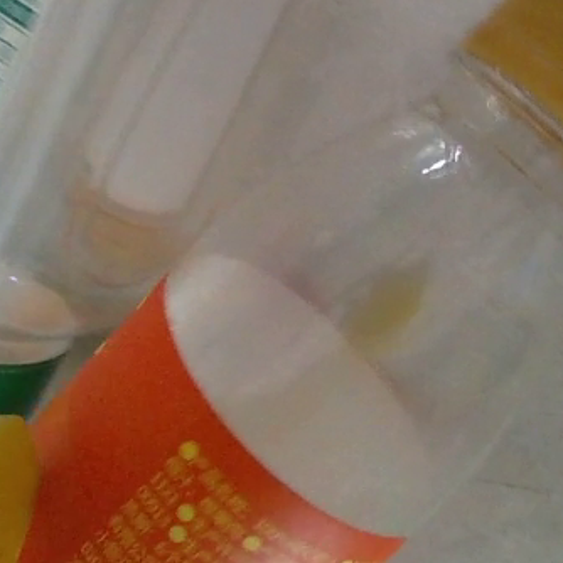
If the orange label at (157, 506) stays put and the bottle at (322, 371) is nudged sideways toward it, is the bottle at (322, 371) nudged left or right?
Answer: left
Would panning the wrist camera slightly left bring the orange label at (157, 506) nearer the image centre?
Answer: yes
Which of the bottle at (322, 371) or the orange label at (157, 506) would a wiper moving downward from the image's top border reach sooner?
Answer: the bottle
